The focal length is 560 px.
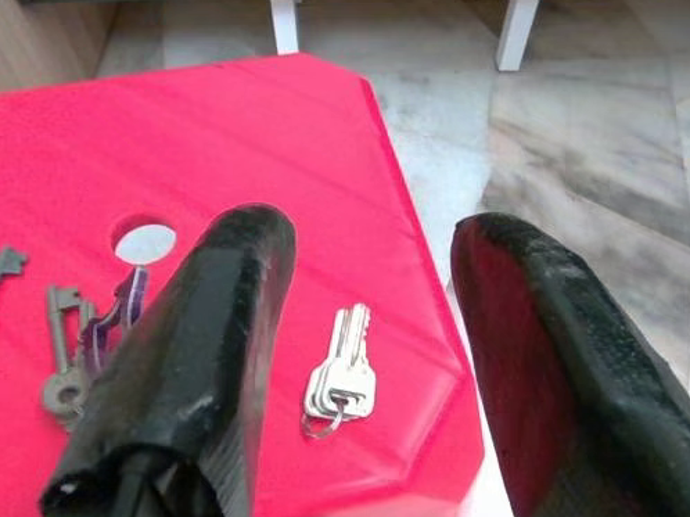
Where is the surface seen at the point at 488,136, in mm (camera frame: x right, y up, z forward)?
(232, 197, 906)

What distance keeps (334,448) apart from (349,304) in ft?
0.197

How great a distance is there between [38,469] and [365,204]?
169mm

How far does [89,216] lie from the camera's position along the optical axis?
263mm

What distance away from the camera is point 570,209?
0.825 meters

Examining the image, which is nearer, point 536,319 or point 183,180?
point 536,319

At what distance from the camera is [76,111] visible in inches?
12.06

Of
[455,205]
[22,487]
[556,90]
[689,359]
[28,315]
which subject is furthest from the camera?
[556,90]

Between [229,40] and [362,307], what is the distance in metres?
0.944

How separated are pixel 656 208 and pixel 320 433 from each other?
2.596 ft

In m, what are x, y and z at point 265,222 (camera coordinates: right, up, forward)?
(-0.012, 0.005, 0.085)

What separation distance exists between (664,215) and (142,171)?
0.783 m

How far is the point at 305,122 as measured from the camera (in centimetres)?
30.3

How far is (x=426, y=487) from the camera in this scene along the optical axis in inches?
7.90

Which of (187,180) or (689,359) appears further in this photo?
(689,359)

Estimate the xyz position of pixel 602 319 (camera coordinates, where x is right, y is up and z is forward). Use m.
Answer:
(0.028, -0.007, 0.063)

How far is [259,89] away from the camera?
1.044 ft

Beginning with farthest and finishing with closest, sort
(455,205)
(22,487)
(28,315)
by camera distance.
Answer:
(455,205)
(28,315)
(22,487)

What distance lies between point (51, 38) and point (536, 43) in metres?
0.827

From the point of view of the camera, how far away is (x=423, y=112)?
934 mm

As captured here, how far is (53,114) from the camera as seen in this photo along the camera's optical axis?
30.5cm

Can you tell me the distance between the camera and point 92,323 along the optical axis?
0.710ft

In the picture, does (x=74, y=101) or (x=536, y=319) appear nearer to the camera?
(x=536, y=319)
